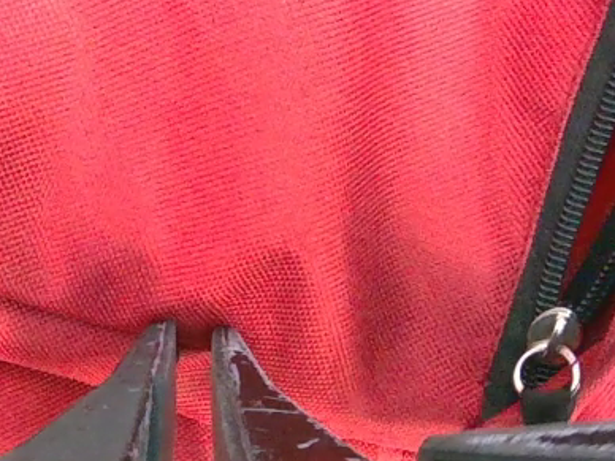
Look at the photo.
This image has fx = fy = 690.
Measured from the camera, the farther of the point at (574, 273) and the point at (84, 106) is the point at (574, 273).
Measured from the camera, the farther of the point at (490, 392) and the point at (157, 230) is the point at (490, 392).
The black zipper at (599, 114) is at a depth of 14.1 cm.
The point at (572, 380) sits 14.2 cm from the camera.
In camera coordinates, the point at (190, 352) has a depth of 13.5 cm.
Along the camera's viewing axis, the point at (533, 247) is 14.7 cm out.
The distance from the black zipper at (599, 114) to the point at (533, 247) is 2.8 cm.
